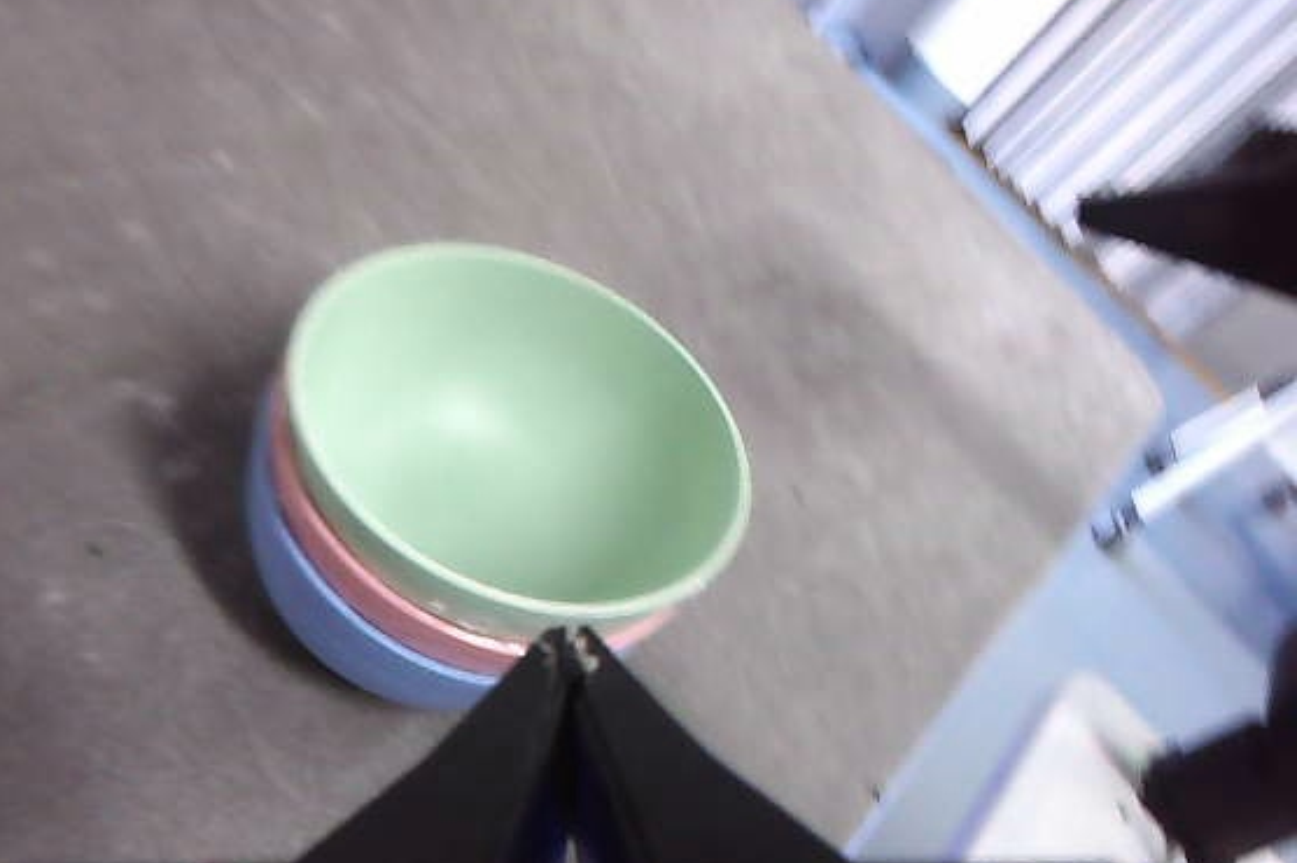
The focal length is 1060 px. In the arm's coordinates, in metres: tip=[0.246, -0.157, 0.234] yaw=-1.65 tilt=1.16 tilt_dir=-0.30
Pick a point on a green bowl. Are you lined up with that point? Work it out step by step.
Green bowl: pixel (516, 432)
Going straight down, the gripper lands: below the picture
Error right in the picture ≈ 0.063 m
Error up in the picture ≈ 0.217 m
Picture right, in the arm's axes = (cos(yaw), sin(yaw)) = (cos(-1.65), sin(-1.65)) = (-0.079, -0.997)
Picture up, in the arm's axes = (-sin(yaw), cos(yaw)) = (0.997, -0.079)
Move = error right × picture right + error up × picture up = 0.063 × (-0.079, -0.997) + 0.217 × (0.997, -0.079) = (0.211, -0.080) m
Goal = tip + move = (0.246, -0.157) + (0.211, -0.080) = (0.457, -0.237) m
Length of the move = √(0.211² + (-0.080)²) = 0.226 m
Lined up (within 0.02 m)? 0.226 ≥ 0.02, so no
